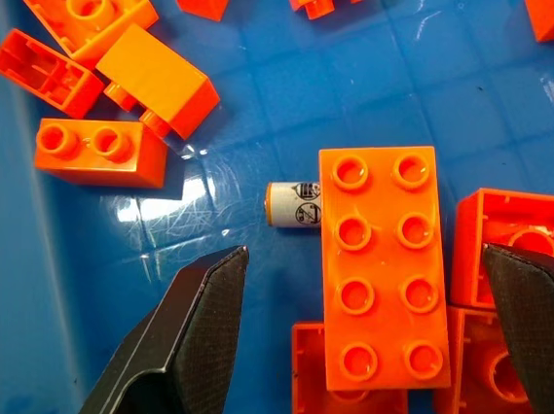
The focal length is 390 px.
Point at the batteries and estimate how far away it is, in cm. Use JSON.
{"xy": [292, 204], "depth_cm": 11.3}
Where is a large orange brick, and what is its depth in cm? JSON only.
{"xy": [378, 265], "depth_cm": 9.4}
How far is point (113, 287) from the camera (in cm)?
11.8
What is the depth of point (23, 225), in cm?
11.9
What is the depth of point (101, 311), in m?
0.12
